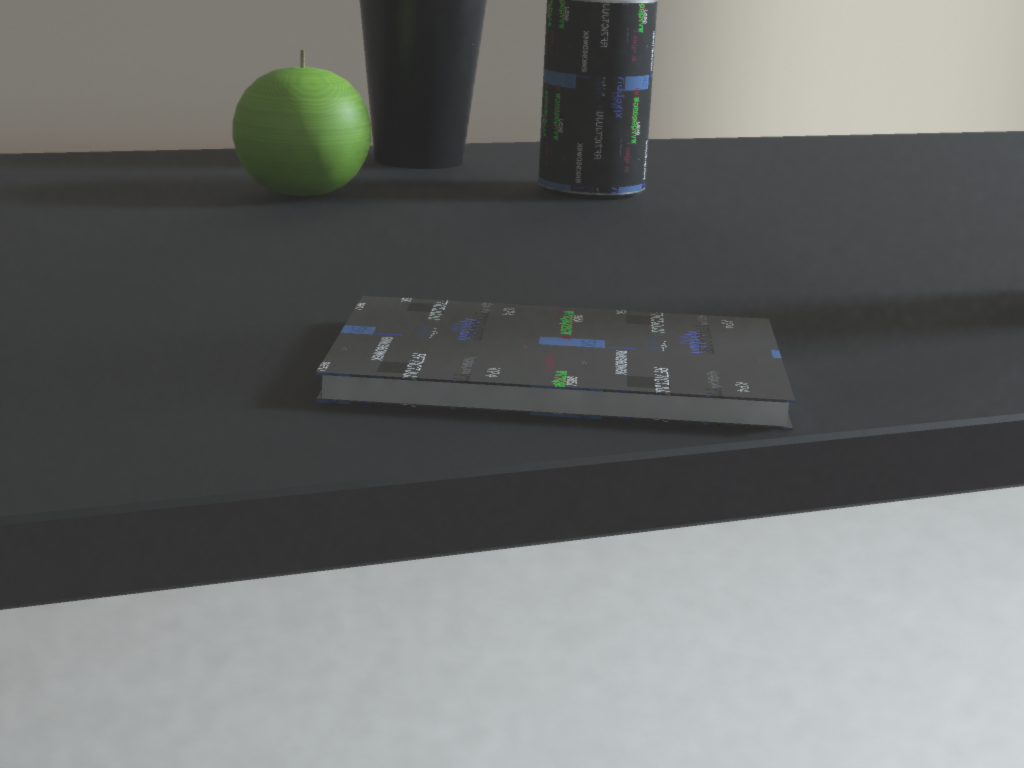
The distance from the camera to pixel x=462, y=127 is 112.8 centimeters.
The real-world distance between pixel x=462, y=127 and pixel x=691, y=382 is approximately 52.7 centimeters.
Pixel x=615, y=363 sits 65.8 centimeters from the camera.
Pixel x=917, y=517 is at a depth of 309.3 centimeters.
The camera is separated from pixel x=992, y=634 by 262.4 centimeters.
Pixel x=663, y=401 has a depth from the camera of 62.6 centimeters.
